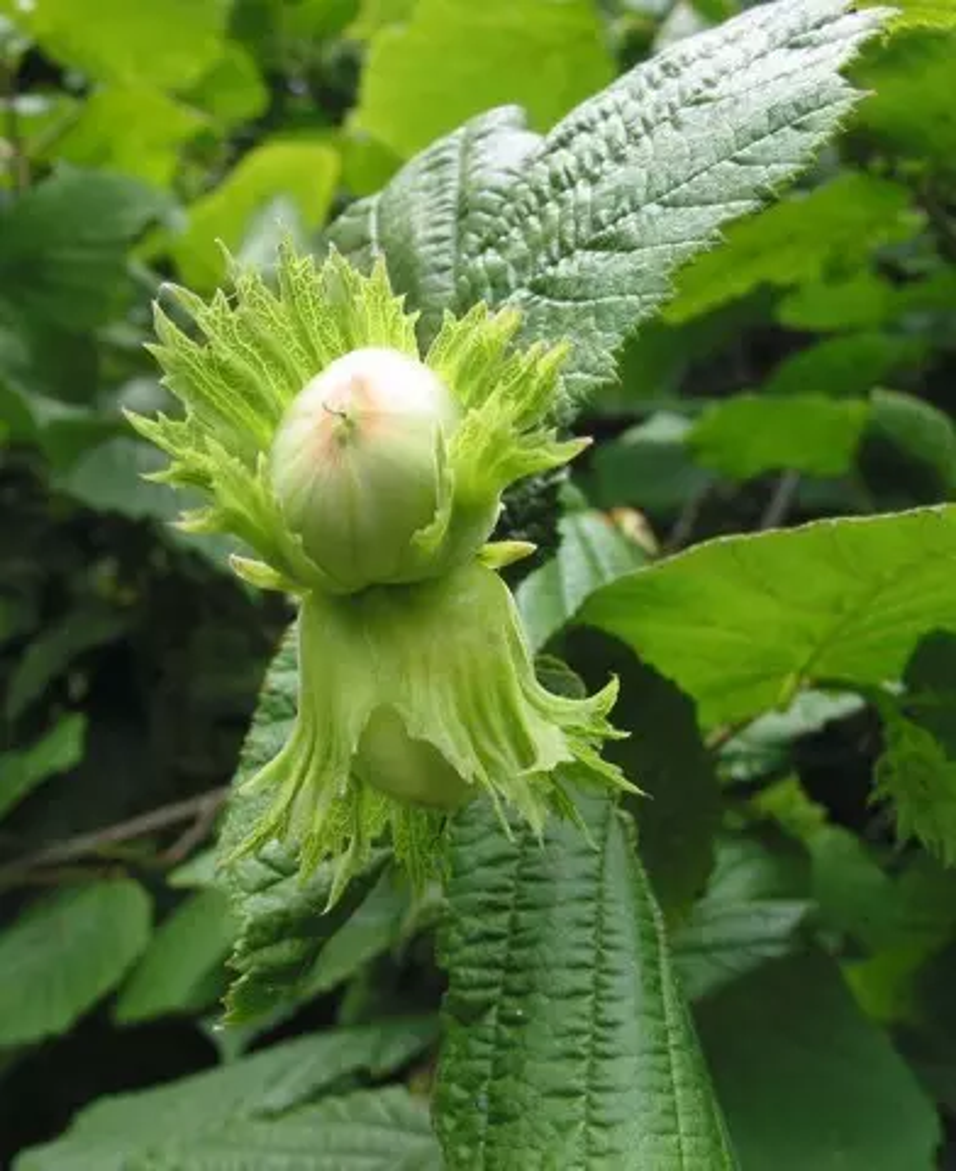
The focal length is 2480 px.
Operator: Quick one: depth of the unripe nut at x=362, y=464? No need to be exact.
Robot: 18 cm
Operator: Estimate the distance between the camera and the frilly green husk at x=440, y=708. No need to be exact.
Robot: 19 cm
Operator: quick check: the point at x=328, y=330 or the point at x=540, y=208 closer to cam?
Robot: the point at x=328, y=330
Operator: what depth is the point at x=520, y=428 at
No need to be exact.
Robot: 19 cm
